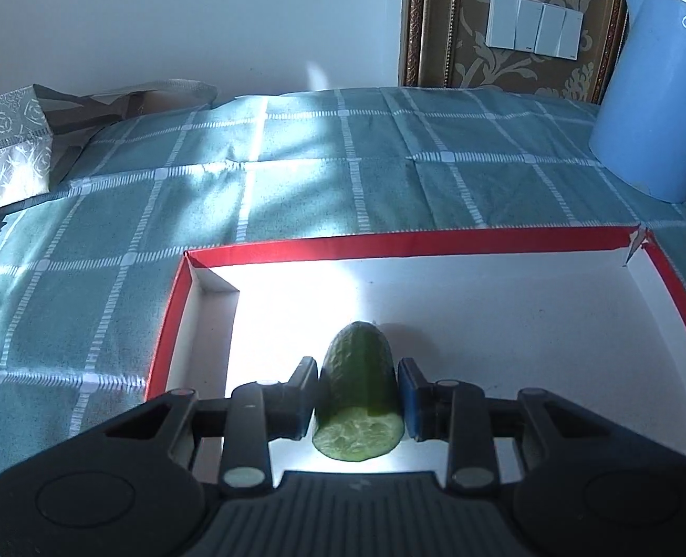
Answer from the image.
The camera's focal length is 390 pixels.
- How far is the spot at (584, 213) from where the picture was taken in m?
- Roughly 0.293m.
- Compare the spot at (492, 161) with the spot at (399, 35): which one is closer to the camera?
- The spot at (492, 161) is the nearer one.
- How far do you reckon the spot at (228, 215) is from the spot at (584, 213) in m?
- I'd say 0.301m.
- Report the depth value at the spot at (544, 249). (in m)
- I'd say 0.232m.
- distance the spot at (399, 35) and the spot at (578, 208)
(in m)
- Roughly 0.350m.
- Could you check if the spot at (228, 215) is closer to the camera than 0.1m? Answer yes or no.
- no
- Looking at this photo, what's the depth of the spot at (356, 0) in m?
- Close to 0.450m.
